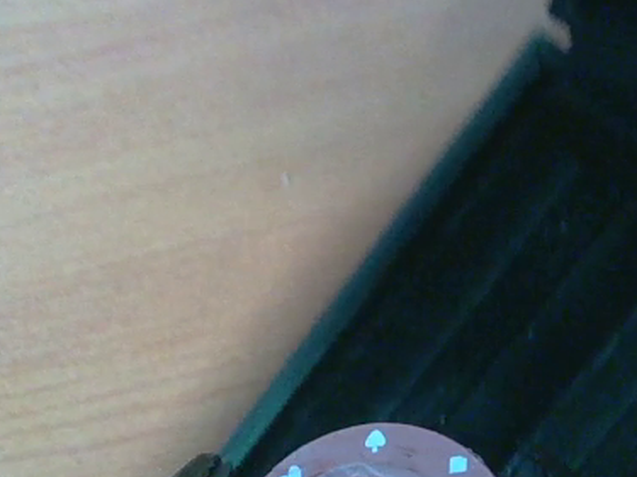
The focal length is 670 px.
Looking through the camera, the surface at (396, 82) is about 18.1 cm away.
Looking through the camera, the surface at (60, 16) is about 21.2 cm away.
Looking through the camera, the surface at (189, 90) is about 19.9 cm away.
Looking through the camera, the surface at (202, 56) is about 19.8 cm away.
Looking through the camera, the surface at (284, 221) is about 18.9 cm away.
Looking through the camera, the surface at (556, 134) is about 15.4 cm away.
